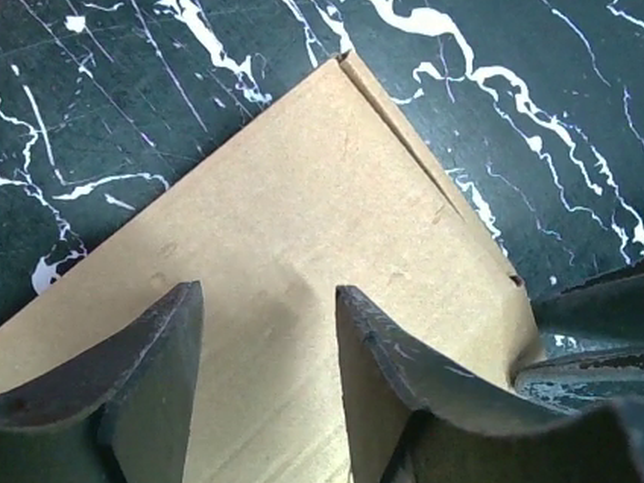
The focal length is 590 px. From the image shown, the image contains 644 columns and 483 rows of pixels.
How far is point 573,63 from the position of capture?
0.896ft

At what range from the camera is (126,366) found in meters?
0.09

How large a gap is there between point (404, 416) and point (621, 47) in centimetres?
27.1

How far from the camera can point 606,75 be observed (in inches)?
11.01

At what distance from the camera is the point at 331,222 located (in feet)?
0.57

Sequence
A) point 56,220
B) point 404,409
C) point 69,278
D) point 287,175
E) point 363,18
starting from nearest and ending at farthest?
point 404,409 → point 69,278 → point 287,175 → point 56,220 → point 363,18

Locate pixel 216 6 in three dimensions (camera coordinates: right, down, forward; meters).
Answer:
(-0.040, -0.088, 0.216)

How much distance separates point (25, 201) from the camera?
0.19 metres

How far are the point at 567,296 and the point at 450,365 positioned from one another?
125mm

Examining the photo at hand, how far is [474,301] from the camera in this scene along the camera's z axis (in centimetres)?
18.6

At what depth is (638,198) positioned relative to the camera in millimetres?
284

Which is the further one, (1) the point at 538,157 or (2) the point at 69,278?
(1) the point at 538,157

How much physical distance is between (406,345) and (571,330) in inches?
4.97

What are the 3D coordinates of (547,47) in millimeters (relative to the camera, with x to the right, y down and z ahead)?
(100, -86, 268)

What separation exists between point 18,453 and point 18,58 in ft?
0.61

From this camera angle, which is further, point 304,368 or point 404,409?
point 304,368

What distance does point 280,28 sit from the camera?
224mm

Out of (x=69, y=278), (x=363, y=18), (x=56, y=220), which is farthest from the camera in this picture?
(x=363, y=18)

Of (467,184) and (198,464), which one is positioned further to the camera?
(467,184)

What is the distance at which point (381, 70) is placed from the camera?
239 millimetres

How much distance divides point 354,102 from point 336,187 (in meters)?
0.03

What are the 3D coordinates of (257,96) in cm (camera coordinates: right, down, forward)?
(-2.5, -5.5, 22.0)

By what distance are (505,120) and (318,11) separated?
93 millimetres
